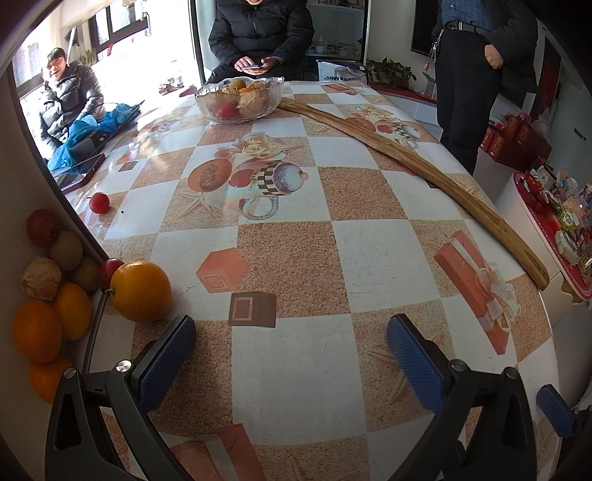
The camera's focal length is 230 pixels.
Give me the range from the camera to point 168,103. ~37.2 centimetres
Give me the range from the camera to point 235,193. ~17.2 centimetres
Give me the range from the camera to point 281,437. ~7.9 centimetres
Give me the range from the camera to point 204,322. ~11.2 centimetres
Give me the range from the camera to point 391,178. ~18.6 centimetres
